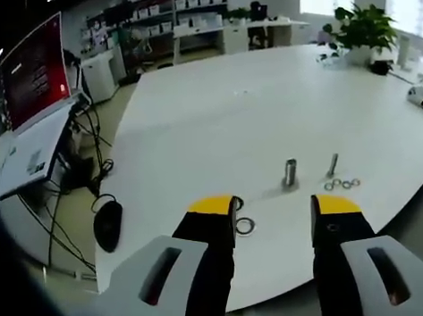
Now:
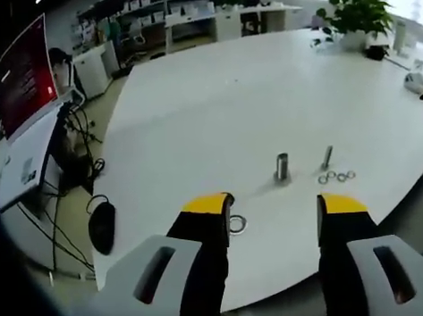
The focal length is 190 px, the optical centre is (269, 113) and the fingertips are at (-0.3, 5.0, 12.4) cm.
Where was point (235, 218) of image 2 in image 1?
[243, 220]
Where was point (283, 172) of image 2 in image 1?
[292, 178]
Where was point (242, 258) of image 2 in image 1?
[249, 259]
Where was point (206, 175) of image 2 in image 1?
[214, 179]
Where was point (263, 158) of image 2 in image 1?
[270, 164]
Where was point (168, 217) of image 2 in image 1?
[174, 218]
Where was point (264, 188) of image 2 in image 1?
[272, 193]
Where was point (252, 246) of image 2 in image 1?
[259, 248]
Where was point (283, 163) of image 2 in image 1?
[292, 169]
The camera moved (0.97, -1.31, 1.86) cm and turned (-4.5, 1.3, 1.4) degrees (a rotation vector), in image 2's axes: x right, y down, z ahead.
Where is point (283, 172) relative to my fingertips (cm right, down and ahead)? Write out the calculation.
Same point in image 1: (292, 178)
Lens distortion: too large to triangulate
Depth ≈ 31.0 cm
Right of the camera ≈ 2.4 cm
Down from the camera ≈ 10.0 cm
Offset = (right, down, depth) − fingertips = (2.4, 10.0, 31.0) − (-0.3, 5.0, 12.4) = (2.7, 5.0, 18.6) cm
Between the fingers? no
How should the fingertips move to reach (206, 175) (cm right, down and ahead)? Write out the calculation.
Same point in image 1: (214, 179)
Lens distortion: too large to triangulate
Depth ≈ 34.4 cm
Right of the camera ≈ -12.5 cm
Down from the camera ≈ 12.2 cm
Offset = (right, down, depth) − fingertips = (-12.5, 12.2, 34.4) − (-0.3, 5.0, 12.4) = (-12.2, 7.2, 22.0) cm
Between the fingers? no
